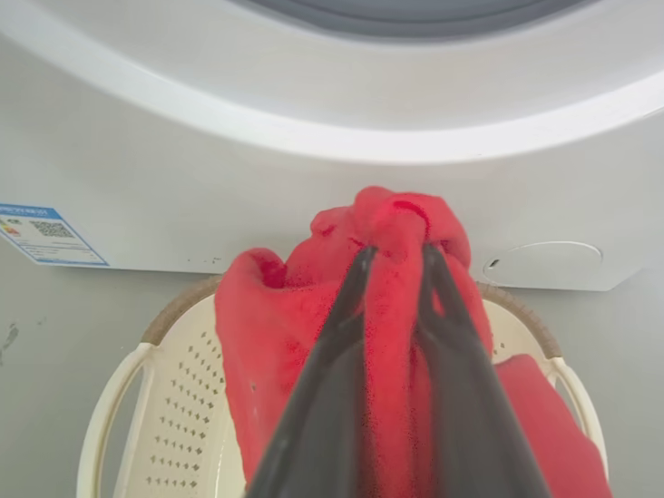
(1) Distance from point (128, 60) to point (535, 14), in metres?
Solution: 0.227
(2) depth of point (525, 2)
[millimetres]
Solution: 208
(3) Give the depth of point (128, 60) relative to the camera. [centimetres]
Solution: 27.0
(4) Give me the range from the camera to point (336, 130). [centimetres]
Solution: 30.0
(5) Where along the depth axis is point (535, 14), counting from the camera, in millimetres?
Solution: 215
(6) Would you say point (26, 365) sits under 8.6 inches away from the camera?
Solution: No.
